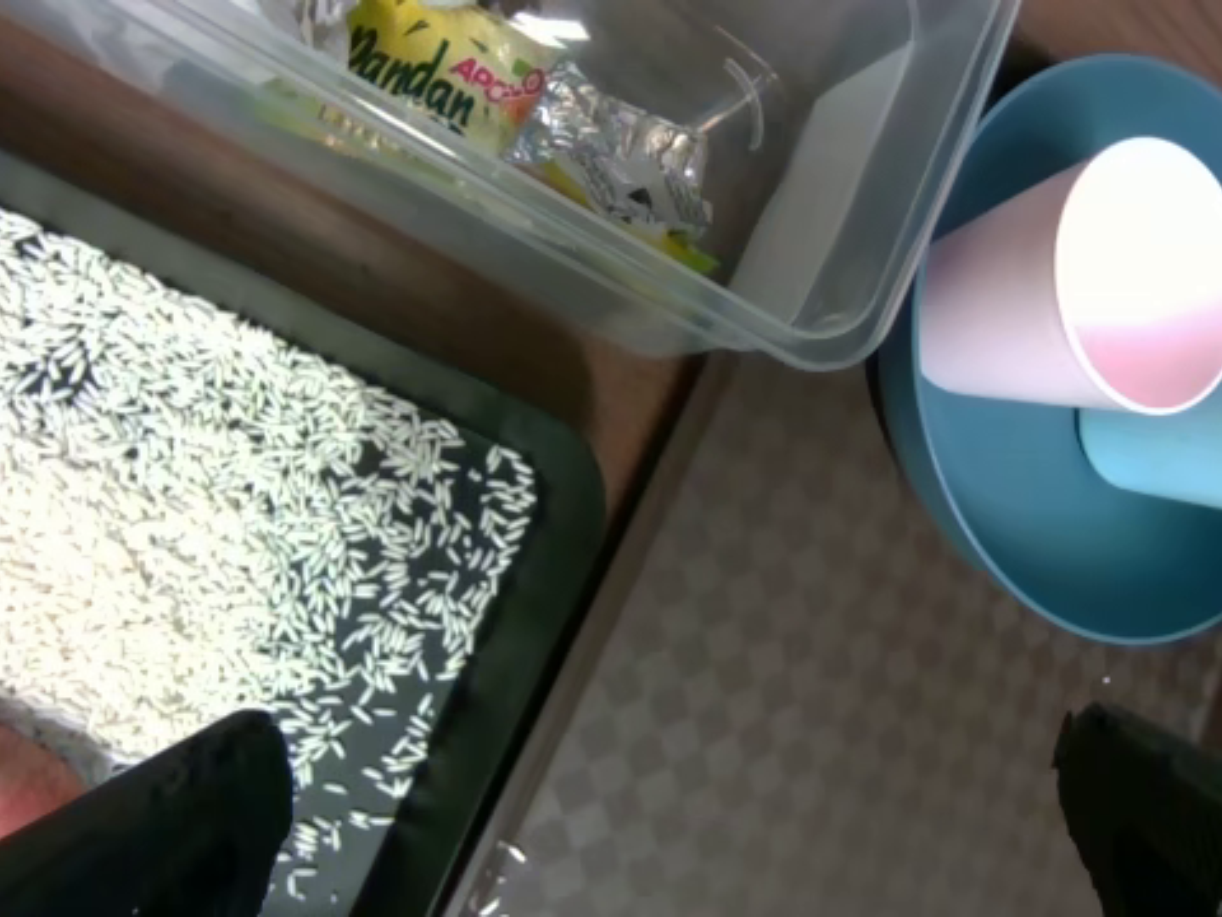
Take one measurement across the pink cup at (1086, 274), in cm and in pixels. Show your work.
Real size ≈ 7.1 cm
Edges: (1073, 407), (1098, 153)
Size in the image = √((1098 − 1073)² + (407 − 153)²) = 255 px
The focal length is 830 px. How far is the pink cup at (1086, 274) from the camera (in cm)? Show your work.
Distance = focal length × real size / size in the image = 830 × 7.1 / 255 = 23.1 cm
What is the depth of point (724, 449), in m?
0.28
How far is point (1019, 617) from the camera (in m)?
0.32
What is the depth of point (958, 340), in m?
0.27
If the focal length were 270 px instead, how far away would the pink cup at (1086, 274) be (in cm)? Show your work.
Distance = focal length × real size / size in the image = 270 × 7.1 / 255 = 7.5 cm
